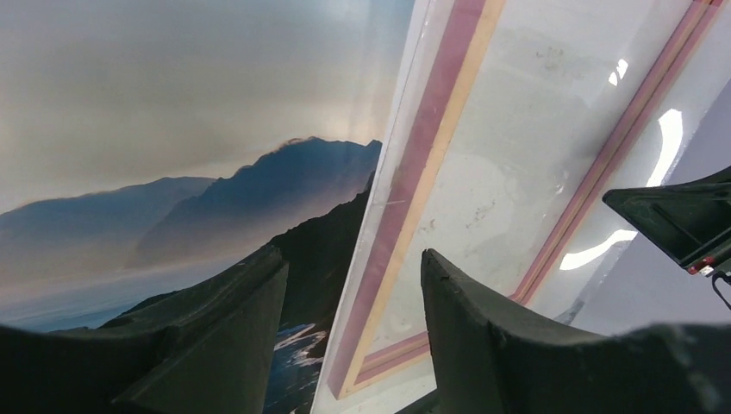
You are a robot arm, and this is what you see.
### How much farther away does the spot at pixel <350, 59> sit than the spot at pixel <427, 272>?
49 millimeters

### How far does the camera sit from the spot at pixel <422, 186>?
250 millimeters

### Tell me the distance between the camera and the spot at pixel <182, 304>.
87 millimeters

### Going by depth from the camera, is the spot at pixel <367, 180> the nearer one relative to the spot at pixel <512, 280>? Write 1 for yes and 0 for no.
1

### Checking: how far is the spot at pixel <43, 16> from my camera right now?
116 millimeters

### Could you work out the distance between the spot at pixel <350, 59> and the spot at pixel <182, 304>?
142 millimeters

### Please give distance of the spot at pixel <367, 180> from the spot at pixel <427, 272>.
112 millimeters

